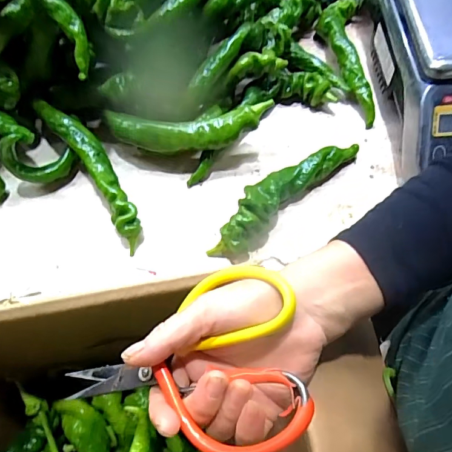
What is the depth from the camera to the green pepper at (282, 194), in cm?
47.3
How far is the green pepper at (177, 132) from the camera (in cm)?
47.6
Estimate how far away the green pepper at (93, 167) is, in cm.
47.8
